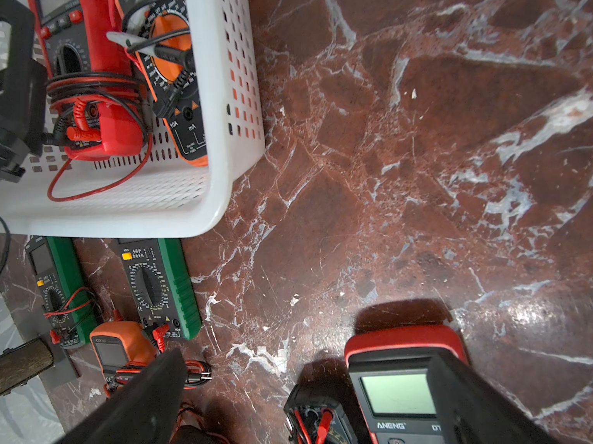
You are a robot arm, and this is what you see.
- Looking at the image, is the ANENG meter at (x=396, y=394) situated on the gripper's left or right? Use a full sentence.
- The side of the gripper that the ANENG meter at (x=396, y=394) is on is the right.
- Is moving up or moving down in the wrist cam view what aims the gripper at the ANENG meter at (x=396, y=394)? Use a full sentence.
- To face the ANENG meter at (x=396, y=394) head-on, the arm should shift in its camera frame down.
- Compute the distance along the gripper's forward axis from the finger tips to the ANENG meter at (x=396, y=394). Use a full sentence.
- For the fingertips to be even with the ANENG meter at (x=396, y=394), the arm must advance 58 mm.
